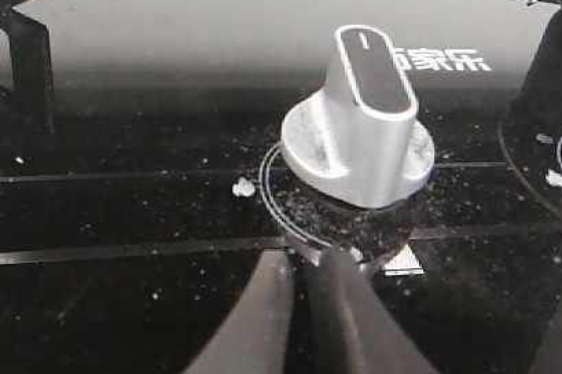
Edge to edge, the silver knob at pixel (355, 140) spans 3.8 centimeters.
